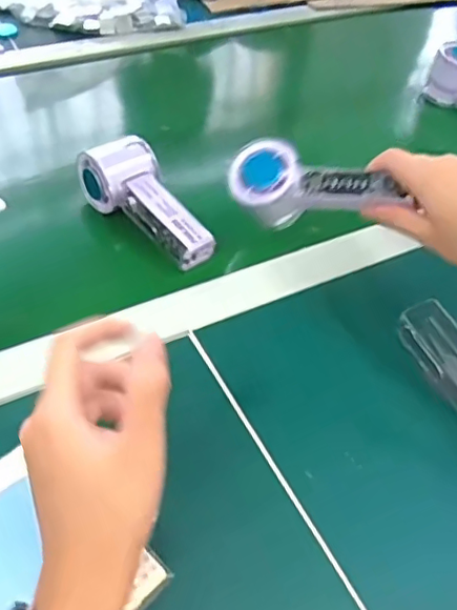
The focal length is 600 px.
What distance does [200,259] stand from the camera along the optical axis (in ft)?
1.747

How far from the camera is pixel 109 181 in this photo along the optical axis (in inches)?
21.25

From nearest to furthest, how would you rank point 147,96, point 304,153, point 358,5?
point 358,5 → point 147,96 → point 304,153

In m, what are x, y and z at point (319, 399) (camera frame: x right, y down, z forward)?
(0.067, 0.069, 0.446)

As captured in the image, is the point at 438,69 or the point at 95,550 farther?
the point at 438,69

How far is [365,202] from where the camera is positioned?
0.480m

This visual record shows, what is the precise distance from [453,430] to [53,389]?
0.290 m

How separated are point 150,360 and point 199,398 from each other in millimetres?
160

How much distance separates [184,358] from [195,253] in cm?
10.4

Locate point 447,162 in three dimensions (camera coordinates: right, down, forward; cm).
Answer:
(15.9, -10.4, 44.0)

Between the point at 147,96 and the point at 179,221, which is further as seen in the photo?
the point at 147,96

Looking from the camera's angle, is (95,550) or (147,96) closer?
(95,550)

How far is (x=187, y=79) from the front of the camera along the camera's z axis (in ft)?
4.600

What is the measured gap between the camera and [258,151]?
49.0 cm

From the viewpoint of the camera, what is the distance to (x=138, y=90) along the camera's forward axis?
1.386 metres

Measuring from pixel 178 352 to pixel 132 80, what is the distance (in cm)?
107.0

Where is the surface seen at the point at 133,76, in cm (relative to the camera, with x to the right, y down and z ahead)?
(-21.6, -52.3, 136.8)

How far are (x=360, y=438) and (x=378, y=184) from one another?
197 mm

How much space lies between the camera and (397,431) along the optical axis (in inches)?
17.28

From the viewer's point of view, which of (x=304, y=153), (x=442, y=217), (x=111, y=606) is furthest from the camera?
(x=304, y=153)

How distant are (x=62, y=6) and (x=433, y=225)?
2.044ft

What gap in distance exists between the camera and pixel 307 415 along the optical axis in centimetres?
44.3

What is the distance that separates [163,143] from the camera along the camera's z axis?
1.455 meters
